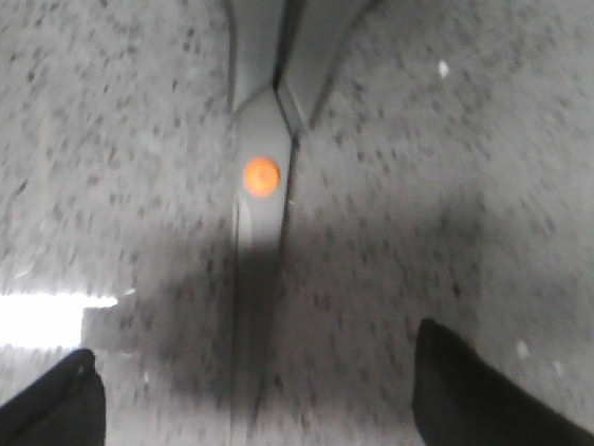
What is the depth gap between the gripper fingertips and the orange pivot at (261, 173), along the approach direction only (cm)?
4.5 centimeters in the pointing direction.
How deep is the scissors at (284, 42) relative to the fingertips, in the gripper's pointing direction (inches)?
Estimated 2.1 inches.
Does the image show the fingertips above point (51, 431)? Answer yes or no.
Yes.
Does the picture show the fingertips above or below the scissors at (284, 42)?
In the picture, the fingertips are below the scissors at (284, 42).
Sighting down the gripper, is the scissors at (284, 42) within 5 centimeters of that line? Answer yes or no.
No
